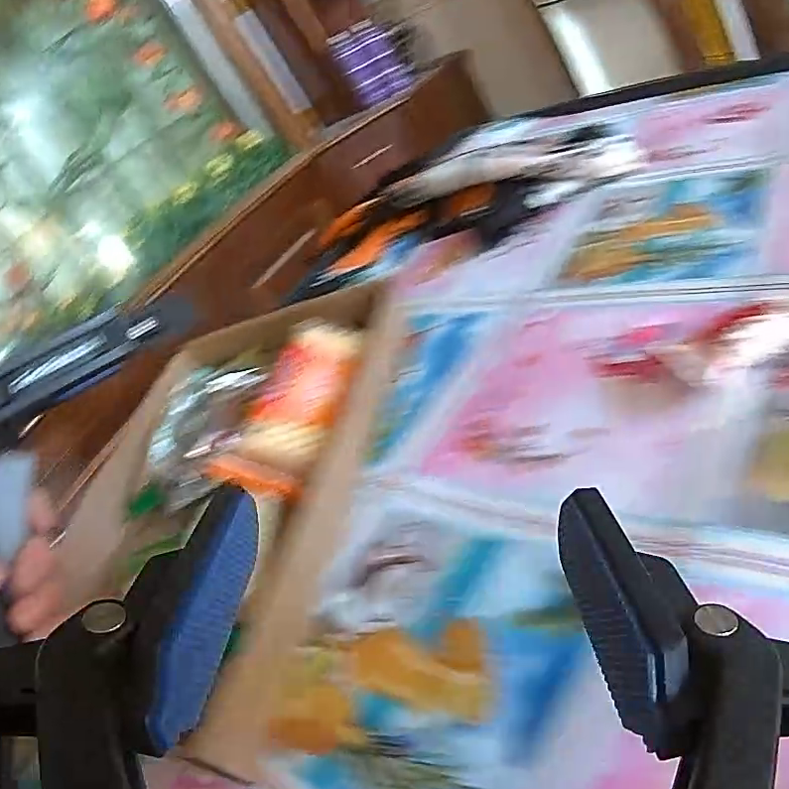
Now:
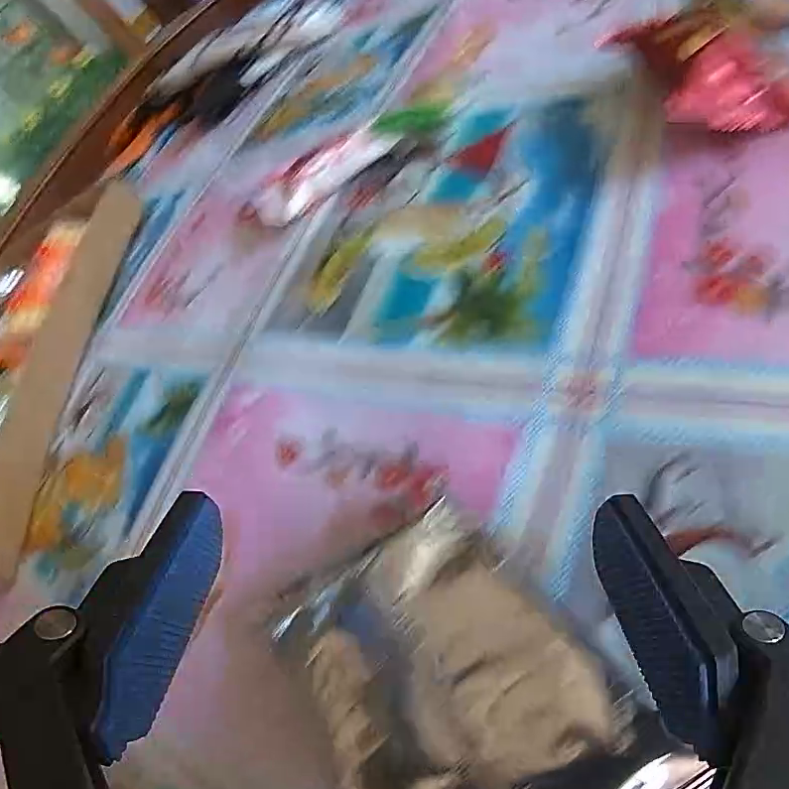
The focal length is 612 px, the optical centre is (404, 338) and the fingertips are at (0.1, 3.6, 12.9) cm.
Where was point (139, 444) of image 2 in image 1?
[520, 639]
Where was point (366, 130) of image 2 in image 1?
out of view
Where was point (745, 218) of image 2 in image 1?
out of view
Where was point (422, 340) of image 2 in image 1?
out of view
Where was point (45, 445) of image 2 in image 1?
[311, 603]
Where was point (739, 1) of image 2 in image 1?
out of view
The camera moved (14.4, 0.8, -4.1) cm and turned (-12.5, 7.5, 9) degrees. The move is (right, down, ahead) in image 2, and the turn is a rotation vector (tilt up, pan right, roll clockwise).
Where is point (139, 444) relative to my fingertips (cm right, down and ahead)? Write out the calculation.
Match in image 1: (520, 639)
Lens distortion: too large to triangulate
Depth by eye ~ 25.4 cm
Right of the camera ~ -11.9 cm
Down from the camera ~ 4.8 cm
Offset = (right, down, depth) - fingertips = (-11.9, 4.8, 25.4) - (0.1, 3.6, 12.9) = (-12.0, 1.2, 12.5) cm
Between the fingers? no
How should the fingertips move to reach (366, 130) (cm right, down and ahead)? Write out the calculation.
Match in image 1: out of view, so can't triangulate
Depth by eye ~ 26.8 cm
Right of the camera ~ -1.7 cm
Down from the camera ~ -9.5 cm
Offset = (right, down, depth) - fingertips = (-1.7, -9.5, 26.8) - (0.1, 3.6, 12.9) = (-1.8, -13.1, 13.9) cm
Between the fingers? no
